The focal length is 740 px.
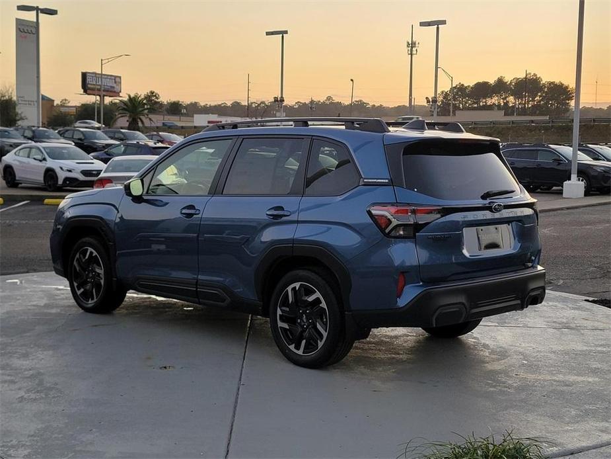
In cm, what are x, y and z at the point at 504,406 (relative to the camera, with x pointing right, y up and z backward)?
(131, -116, -486)

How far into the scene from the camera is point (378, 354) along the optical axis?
6.04m

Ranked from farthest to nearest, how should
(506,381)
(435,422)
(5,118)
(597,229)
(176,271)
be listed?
(5,118)
(597,229)
(176,271)
(506,381)
(435,422)

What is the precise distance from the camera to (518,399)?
500 centimetres

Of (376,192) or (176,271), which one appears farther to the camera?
(176,271)

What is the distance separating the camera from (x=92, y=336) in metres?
6.50

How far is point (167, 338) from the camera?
6477 millimetres

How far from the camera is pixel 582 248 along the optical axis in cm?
1222

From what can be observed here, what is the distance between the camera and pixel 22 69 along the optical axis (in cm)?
5984

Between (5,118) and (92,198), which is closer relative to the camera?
(92,198)

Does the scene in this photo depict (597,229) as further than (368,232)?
Yes

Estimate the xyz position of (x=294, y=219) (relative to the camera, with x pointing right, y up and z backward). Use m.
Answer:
(-0.08, 0.07, -5.50)

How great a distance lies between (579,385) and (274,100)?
4730 centimetres

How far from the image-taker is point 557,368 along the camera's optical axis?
225 inches

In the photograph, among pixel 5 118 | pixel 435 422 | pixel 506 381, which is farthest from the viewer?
pixel 5 118

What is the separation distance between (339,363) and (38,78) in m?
43.1

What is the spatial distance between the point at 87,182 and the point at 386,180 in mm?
18778

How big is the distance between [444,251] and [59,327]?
3782 mm

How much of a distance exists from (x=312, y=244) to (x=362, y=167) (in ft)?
2.16

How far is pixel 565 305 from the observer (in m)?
7.95

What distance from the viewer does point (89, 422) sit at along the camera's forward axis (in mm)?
4480

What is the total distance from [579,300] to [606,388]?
3113 millimetres

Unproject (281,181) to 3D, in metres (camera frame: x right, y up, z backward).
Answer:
(-0.19, 0.37, -5.75)
